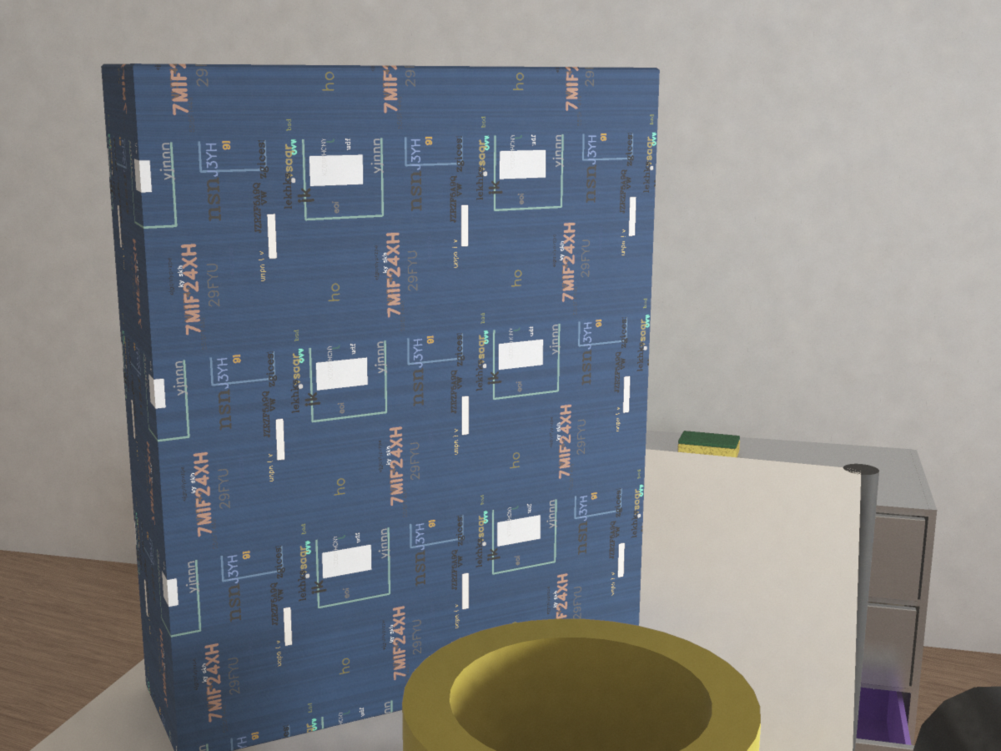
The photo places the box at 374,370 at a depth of forty centimetres.
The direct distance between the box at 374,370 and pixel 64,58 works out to three hundred ten centimetres.
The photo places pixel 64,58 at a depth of three hundred seventeen centimetres.
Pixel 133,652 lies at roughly two hundred ninety-seven centimetres from the camera.
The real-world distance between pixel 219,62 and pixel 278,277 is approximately two hundred eighty-eight centimetres.
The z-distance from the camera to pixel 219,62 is three hundred eight centimetres.
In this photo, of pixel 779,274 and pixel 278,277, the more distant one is pixel 779,274.
